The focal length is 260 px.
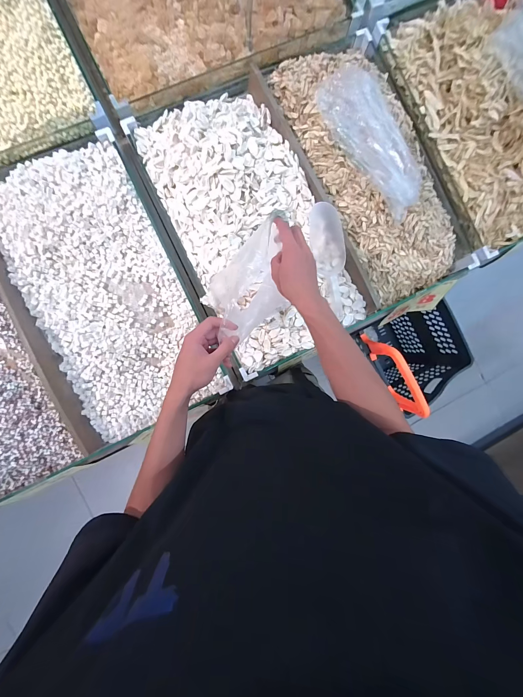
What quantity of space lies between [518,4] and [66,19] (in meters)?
1.245

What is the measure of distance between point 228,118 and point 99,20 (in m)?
0.504

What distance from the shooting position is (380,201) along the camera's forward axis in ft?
2.375

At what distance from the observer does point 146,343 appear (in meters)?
0.731

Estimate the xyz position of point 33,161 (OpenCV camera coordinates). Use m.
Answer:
(-0.609, -0.501, 0.697)

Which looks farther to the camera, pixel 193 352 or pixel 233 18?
pixel 233 18

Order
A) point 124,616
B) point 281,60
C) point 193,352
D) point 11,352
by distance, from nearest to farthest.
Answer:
point 124,616
point 193,352
point 11,352
point 281,60

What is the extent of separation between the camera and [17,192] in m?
0.677

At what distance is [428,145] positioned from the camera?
82.5 cm

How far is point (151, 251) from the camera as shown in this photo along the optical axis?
0.720 metres

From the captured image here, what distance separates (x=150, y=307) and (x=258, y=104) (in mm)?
664

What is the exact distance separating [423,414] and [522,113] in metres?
0.870

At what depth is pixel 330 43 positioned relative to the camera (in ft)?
2.731

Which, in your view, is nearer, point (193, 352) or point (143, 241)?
point (193, 352)

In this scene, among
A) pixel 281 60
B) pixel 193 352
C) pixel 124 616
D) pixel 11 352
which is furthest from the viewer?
pixel 281 60

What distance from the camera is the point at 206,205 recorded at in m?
0.675

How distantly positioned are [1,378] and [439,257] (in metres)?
1.311

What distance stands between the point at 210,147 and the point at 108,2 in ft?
1.981

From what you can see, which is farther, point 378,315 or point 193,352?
point 378,315

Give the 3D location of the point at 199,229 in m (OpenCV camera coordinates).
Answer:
(-0.167, -0.321, 0.706)

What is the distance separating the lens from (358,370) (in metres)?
0.404

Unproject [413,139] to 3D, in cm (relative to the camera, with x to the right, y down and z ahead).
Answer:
(46.1, -63.6, 79.4)

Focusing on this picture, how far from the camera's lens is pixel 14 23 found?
733 mm
